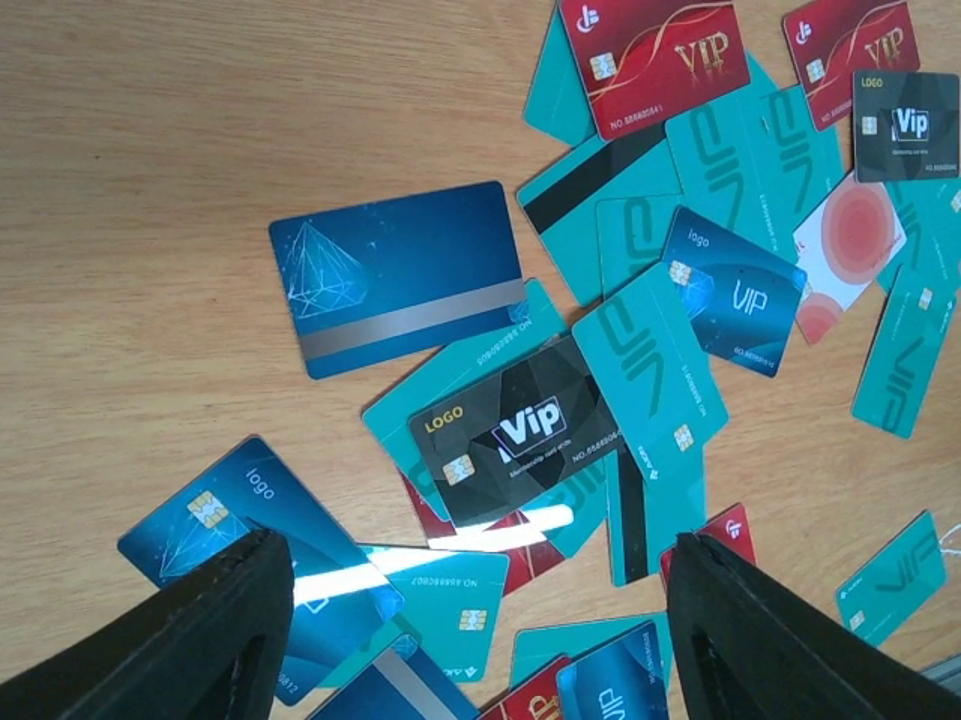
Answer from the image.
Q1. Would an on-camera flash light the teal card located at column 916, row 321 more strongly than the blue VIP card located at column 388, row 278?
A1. no

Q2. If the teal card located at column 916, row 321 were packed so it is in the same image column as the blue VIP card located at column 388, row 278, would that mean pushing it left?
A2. yes

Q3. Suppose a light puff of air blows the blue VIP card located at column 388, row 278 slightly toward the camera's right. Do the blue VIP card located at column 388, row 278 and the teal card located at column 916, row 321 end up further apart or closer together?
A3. closer together

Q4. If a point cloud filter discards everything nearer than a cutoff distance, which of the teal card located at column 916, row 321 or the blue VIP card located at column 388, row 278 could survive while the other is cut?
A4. the teal card

